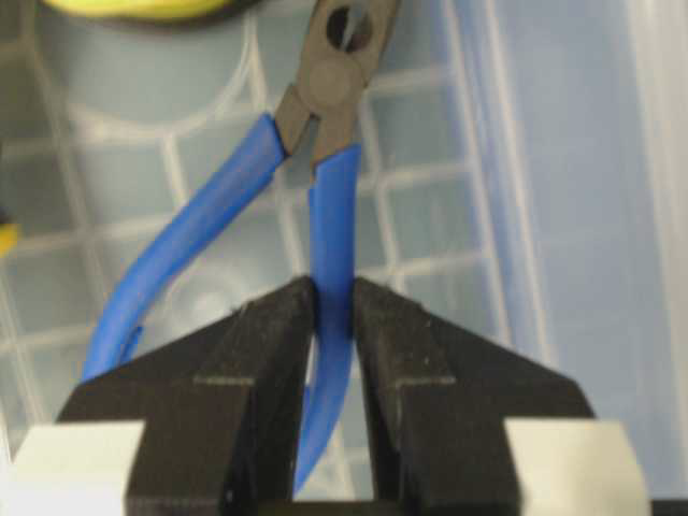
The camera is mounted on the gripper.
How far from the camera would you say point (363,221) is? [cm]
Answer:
19.1
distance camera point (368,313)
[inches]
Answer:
4.9
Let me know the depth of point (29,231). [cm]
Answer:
19.1
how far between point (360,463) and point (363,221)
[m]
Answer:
0.070
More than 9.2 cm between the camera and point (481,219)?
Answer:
yes
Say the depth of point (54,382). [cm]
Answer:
19.7
